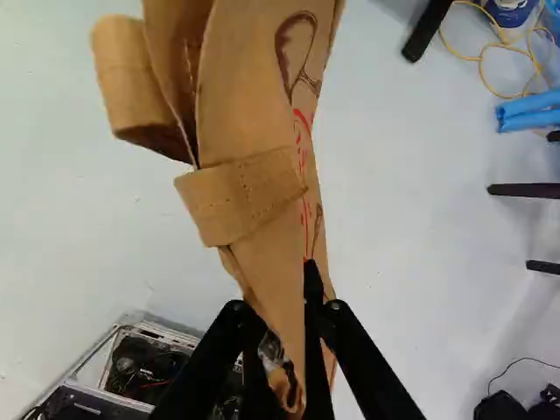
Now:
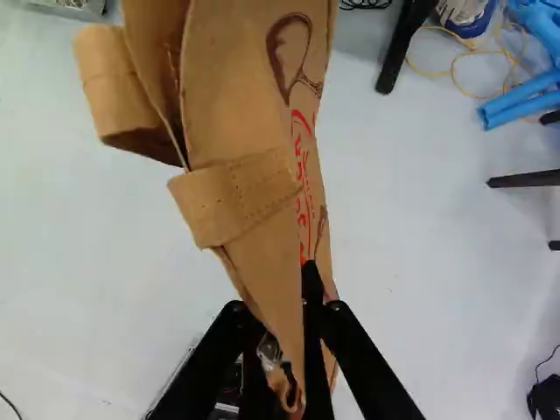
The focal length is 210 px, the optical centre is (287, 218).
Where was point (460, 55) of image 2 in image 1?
[491, 45]
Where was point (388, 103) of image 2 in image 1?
[411, 75]
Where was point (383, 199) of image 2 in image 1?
[383, 183]
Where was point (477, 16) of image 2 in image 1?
[520, 3]
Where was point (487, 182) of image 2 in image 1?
[488, 188]
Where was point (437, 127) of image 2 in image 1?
[454, 116]
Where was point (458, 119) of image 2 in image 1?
[476, 113]
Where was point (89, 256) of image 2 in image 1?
out of view
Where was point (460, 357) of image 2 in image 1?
[423, 364]
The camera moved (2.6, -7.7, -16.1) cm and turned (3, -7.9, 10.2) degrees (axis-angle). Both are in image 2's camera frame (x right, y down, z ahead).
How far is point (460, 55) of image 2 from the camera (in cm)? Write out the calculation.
Match in image 1: (491, 45)
Lens distortion: too large to triangulate
Estimated depth ≈ 85.1 cm
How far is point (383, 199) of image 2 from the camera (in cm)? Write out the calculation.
Match in image 1: (383, 183)
Lens distortion: small
Without the rotation = (383, 183) rotated by (-3, 7.9, -10.2) degrees = (412, 172)
Disparity in x = 412 − 383 = 29 px
Pixels from centre = 412 − 287 = 125 px
Depth = (focal length × move right − pixels from centre × move ahead) / disparity = (210 × 2.6 − 125 × (-16.1)) / 29 = (546 − (-2012.5)) / 29 = 2558.5 / 29 = 88.2 cm
